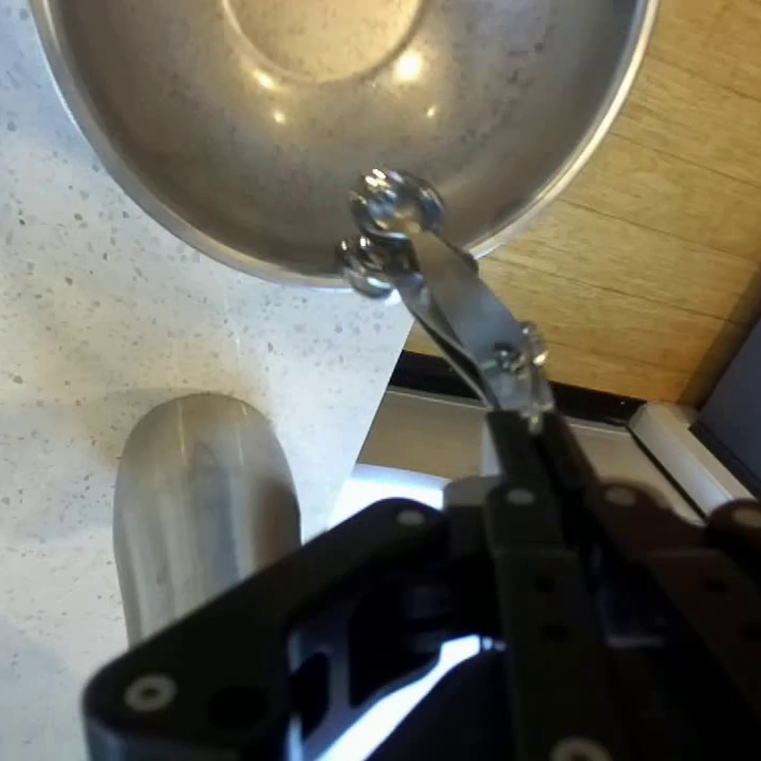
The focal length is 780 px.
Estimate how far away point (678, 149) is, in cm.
141.9
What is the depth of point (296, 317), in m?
0.374
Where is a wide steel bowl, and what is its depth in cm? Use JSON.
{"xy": [242, 98], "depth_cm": 30.0}
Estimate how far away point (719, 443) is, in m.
1.642
